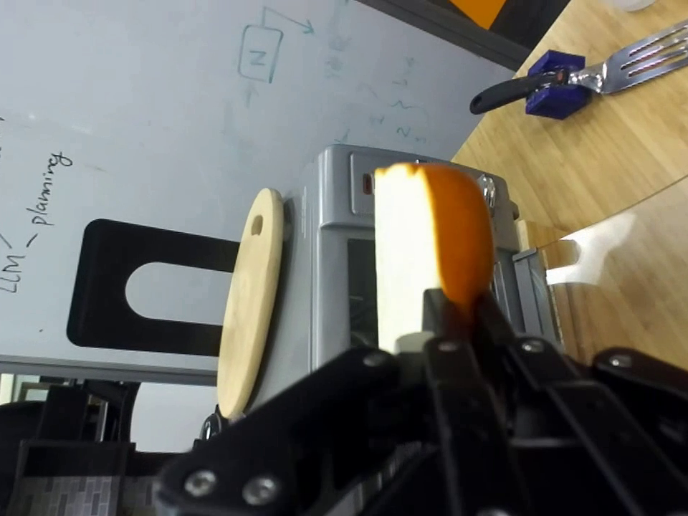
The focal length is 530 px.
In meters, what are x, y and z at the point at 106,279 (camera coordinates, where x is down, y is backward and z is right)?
(0.020, -0.500, -0.220)

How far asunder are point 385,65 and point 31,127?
0.674 meters

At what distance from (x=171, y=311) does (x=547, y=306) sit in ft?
1.230

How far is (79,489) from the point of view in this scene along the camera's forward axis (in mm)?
1055

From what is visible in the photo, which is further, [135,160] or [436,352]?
[135,160]

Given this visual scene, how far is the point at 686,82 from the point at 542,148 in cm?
15.5

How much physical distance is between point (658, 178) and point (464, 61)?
2.513 feet

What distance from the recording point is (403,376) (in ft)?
0.404

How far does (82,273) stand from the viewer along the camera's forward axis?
1.616ft

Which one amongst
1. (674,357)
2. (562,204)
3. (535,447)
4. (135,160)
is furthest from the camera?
(135,160)

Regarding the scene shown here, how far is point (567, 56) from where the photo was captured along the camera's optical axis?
0.507 m

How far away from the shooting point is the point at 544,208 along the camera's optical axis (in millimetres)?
531

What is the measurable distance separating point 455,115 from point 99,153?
0.739 m

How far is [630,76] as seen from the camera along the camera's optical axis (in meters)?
0.458

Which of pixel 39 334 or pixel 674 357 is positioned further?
pixel 39 334

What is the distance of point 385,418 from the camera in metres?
0.121

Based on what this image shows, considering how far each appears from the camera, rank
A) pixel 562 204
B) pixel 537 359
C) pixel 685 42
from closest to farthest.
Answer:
pixel 537 359 < pixel 685 42 < pixel 562 204

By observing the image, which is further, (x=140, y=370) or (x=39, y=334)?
(x=140, y=370)

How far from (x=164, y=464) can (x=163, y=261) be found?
2.464 feet

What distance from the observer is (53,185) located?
1.055m

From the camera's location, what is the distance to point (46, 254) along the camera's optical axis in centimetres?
113.3

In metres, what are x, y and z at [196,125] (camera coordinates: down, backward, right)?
(-0.261, -1.055, -0.291)

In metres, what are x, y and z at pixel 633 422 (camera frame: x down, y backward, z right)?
(0.029, -0.091, 0.051)
